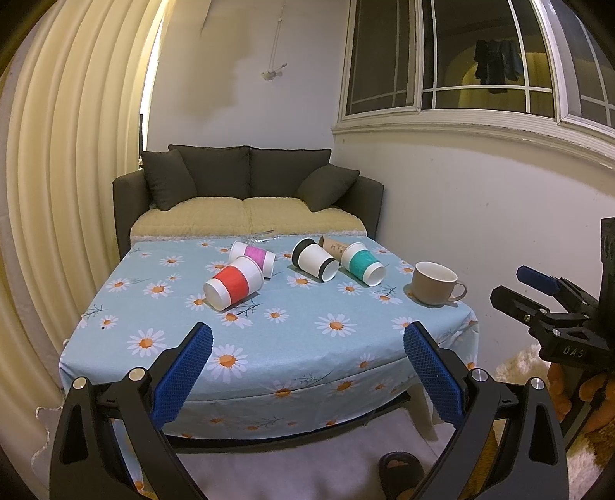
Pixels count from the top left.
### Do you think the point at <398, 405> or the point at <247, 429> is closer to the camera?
The point at <247, 429>.

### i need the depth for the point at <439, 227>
88.3 cm.

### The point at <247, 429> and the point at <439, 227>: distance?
95.2 cm.

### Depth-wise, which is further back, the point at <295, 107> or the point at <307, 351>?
The point at <295, 107>.

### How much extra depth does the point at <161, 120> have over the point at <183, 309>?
90.9 cm.

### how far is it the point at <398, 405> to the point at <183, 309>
69.9 cm.

